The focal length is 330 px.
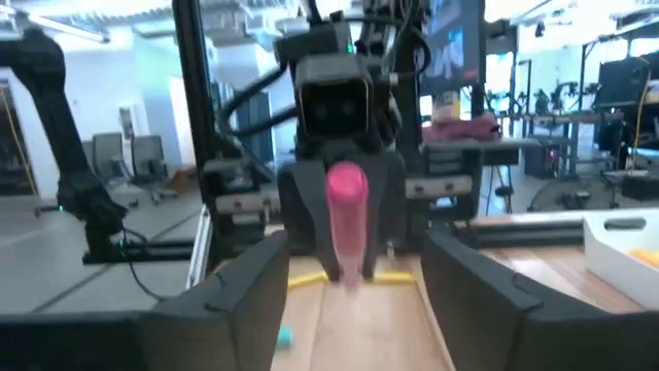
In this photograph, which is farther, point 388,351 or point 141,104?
point 141,104

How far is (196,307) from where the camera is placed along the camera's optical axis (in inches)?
2.29

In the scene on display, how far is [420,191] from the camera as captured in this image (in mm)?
233

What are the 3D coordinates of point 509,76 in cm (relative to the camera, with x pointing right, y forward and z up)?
(260.9, 474.1, 158.5)

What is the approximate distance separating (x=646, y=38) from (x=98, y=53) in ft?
23.130

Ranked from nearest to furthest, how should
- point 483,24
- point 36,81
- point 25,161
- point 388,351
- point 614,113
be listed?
point 388,351 → point 36,81 → point 483,24 → point 614,113 → point 25,161

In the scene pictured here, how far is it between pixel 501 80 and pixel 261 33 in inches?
139.12

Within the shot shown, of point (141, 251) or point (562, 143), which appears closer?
point (141, 251)

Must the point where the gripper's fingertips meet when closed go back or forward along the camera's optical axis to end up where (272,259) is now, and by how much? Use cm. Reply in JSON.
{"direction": "back", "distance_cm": 2.8}

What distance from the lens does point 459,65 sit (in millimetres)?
878

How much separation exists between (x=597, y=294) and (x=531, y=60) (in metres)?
5.282

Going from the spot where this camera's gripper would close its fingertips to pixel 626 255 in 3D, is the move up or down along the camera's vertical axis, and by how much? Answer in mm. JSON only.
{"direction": "down", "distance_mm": 63}

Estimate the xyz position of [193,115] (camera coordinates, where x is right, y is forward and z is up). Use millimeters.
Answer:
(-222, 555, 120)

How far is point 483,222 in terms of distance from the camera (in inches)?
26.33

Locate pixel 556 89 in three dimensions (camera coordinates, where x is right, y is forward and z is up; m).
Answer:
(3.134, 4.513, 1.344)

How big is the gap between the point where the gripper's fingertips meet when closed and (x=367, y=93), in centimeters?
13.3

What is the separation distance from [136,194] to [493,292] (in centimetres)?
500.4

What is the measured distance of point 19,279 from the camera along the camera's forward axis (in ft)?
8.490

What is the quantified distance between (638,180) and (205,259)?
4179mm

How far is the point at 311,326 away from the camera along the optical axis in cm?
40.4

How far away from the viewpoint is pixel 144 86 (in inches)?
190.13

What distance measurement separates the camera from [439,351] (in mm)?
345

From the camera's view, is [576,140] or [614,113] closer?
[614,113]

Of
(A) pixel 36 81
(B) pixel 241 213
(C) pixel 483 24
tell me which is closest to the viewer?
(B) pixel 241 213

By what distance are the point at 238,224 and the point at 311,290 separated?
274 mm

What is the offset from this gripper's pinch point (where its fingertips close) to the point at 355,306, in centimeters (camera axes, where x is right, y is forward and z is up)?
(2.8, 33.0, -13.7)

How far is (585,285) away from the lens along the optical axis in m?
0.441
